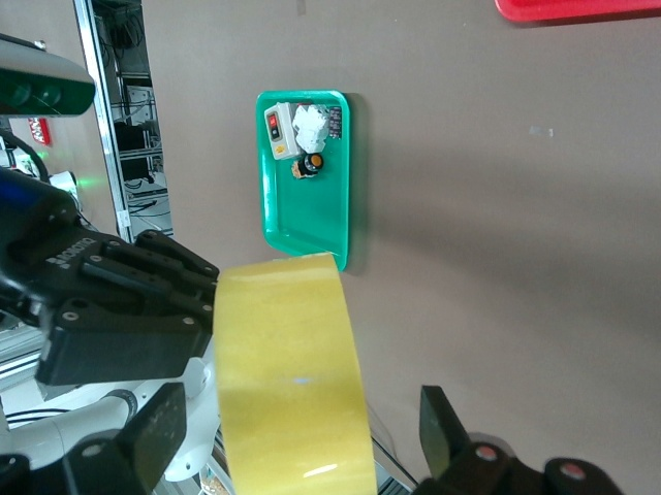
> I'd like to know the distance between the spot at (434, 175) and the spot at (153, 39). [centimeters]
99.5
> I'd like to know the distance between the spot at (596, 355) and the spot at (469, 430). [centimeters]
27.0
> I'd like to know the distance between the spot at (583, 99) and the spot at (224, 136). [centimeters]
79.3
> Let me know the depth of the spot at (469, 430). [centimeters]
68.2
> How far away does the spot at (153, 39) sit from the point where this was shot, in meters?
1.146
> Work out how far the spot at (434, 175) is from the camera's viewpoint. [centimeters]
60.7
